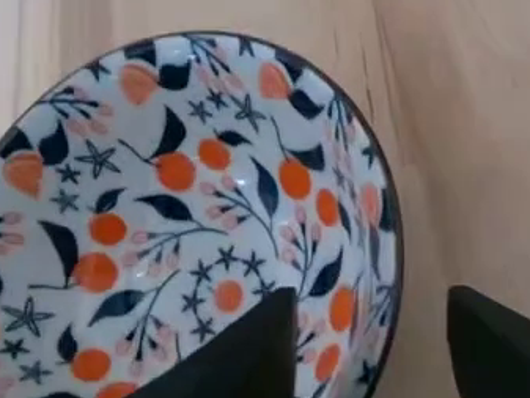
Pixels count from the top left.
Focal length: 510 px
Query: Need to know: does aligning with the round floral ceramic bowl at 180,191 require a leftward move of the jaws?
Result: yes
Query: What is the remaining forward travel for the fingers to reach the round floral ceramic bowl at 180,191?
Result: I'd say 2.4in.
